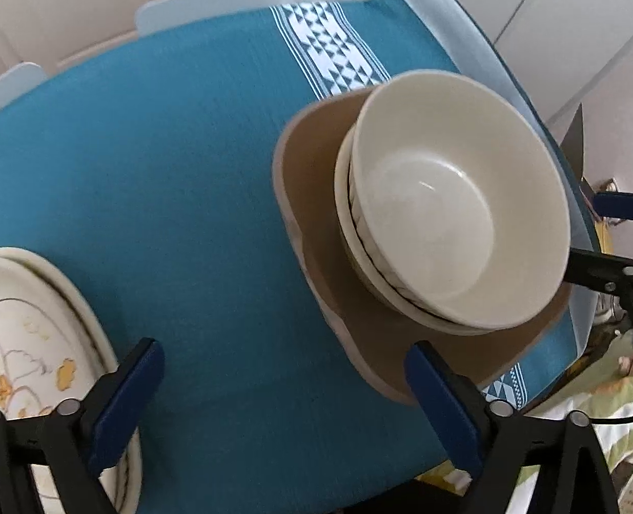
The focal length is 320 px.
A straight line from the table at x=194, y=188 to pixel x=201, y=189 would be 0.004 meters long.
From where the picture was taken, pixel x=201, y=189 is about 0.164 meters away.
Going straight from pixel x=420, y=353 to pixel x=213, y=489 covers 0.124 meters.
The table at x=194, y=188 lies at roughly 0.164 meters from the camera.
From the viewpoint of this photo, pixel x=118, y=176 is 0.159 meters away.
